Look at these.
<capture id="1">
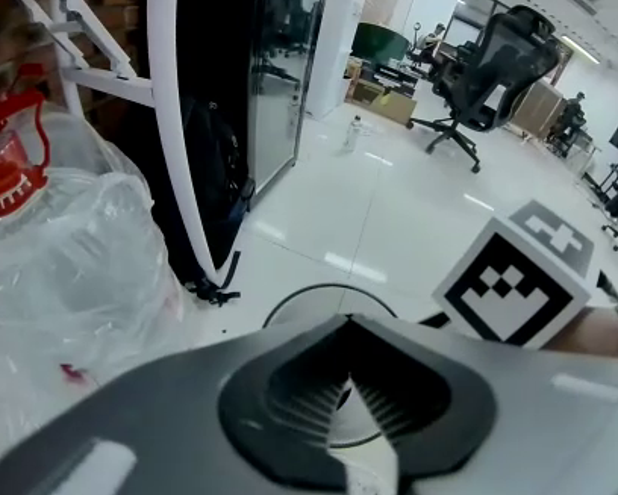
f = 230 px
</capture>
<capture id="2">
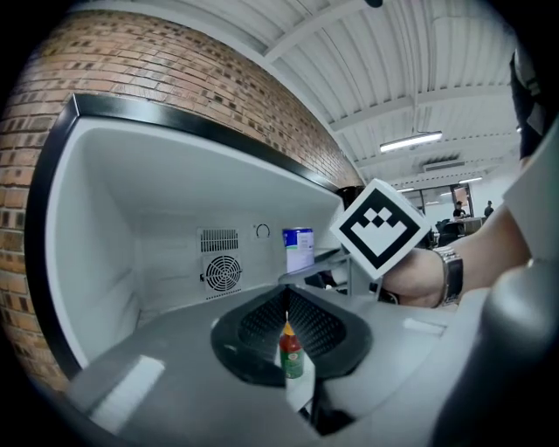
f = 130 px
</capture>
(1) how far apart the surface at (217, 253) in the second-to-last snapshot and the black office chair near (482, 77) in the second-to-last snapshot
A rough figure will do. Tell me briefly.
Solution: Just about 159cm.
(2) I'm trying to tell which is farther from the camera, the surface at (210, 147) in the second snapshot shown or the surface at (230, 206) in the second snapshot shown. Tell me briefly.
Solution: It's the surface at (230, 206) in the second snapshot shown.
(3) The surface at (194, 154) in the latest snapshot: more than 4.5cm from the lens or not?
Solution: Yes.
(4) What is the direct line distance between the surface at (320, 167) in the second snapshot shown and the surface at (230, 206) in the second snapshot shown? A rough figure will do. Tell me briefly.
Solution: Roughly 116cm in a straight line.
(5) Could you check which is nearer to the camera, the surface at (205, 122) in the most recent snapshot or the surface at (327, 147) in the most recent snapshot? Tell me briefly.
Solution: The surface at (205, 122) in the most recent snapshot, it seems.
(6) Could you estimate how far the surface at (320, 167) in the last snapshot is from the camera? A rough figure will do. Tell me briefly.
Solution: I'd estimate 118cm.
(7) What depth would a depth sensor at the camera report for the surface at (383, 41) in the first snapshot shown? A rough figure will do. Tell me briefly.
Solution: 166cm.
